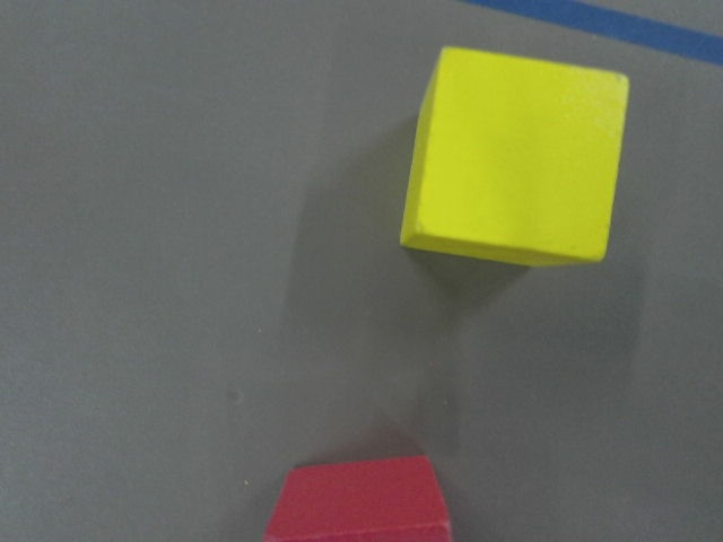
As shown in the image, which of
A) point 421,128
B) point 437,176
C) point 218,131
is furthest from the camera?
point 218,131

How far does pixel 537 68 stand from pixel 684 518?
0.165 meters

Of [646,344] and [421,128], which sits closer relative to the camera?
[421,128]

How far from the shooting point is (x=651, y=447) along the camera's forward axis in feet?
0.609

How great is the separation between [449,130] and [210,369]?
0.116 metres

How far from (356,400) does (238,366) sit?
0.043 m

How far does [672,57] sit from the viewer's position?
0.182 m

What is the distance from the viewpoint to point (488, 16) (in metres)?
0.183

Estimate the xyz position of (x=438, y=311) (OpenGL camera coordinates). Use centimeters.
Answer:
(2.7, -1.3, -18.5)

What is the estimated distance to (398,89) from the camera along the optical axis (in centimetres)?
18.3

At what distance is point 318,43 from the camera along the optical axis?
0.601 feet

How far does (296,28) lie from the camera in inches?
7.21

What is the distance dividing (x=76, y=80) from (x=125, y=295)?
78 mm

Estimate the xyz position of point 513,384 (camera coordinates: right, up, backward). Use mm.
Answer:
(54, -39, -185)

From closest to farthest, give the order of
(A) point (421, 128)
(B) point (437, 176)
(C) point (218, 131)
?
1. (B) point (437, 176)
2. (A) point (421, 128)
3. (C) point (218, 131)

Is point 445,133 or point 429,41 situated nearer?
point 445,133

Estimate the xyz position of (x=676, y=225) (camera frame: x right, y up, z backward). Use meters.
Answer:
(0.110, 0.017, -0.184)

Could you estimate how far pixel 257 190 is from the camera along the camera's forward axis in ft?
0.606

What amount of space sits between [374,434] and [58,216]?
13.6 cm

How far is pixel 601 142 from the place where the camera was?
0.135 m

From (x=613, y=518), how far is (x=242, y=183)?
178 millimetres

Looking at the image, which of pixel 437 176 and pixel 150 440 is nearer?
pixel 437 176

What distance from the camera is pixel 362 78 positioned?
183 mm
